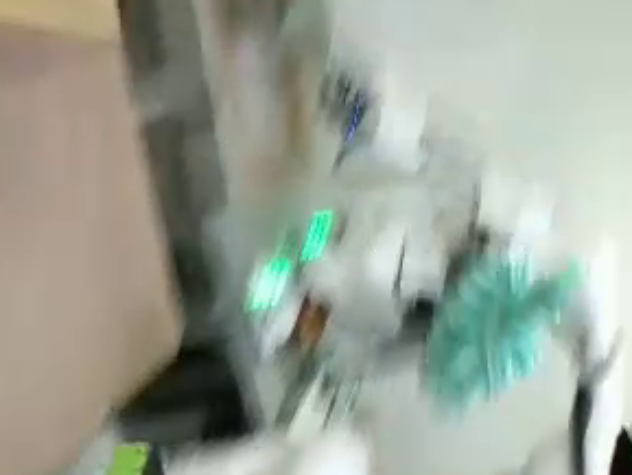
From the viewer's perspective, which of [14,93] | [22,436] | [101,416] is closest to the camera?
[22,436]

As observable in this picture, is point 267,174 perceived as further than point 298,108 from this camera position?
No

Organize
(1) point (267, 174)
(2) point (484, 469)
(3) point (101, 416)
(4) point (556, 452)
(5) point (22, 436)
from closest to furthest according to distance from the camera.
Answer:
1. (5) point (22, 436)
2. (3) point (101, 416)
3. (4) point (556, 452)
4. (1) point (267, 174)
5. (2) point (484, 469)

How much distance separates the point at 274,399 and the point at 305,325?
34.6 centimetres

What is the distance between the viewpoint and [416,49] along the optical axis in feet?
12.46

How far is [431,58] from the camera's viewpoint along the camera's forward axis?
12.434ft

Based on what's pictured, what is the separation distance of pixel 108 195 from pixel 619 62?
321.7 centimetres

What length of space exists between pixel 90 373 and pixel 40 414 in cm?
12.9

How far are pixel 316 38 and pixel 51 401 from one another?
2.41 metres

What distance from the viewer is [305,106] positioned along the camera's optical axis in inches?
107.68

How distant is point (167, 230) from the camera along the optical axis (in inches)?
84.78

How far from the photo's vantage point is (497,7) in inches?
145.00

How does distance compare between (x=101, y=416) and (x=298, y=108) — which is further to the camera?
(x=298, y=108)

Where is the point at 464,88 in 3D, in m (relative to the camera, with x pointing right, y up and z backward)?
(0.723, 0.728, -3.786)

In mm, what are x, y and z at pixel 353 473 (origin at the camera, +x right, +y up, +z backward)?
(45, -295, -963)

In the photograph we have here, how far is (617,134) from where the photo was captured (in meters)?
3.67

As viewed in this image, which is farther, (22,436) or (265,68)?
(265,68)

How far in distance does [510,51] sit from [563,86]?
0.31 m

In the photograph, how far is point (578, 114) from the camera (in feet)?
12.12

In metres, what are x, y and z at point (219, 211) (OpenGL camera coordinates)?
(-0.267, 0.072, -2.187)

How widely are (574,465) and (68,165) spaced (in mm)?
762

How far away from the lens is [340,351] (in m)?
3.00

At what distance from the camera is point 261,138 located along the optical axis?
2.36m
